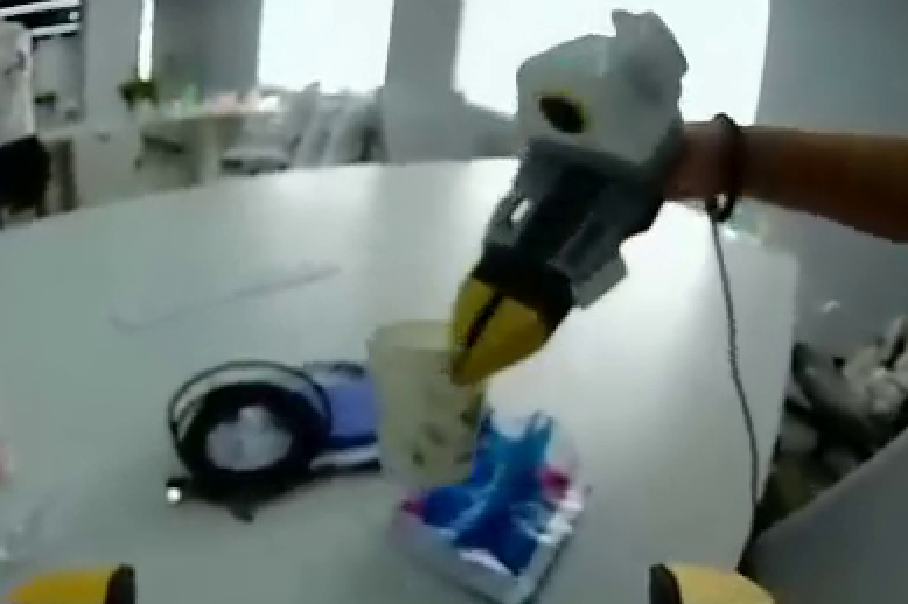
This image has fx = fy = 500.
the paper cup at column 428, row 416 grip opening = 2.1 in.
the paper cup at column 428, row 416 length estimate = 3.7 in.
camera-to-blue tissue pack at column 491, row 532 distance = 11.0 in.
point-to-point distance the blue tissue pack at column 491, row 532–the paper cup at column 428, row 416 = 3.6 in.
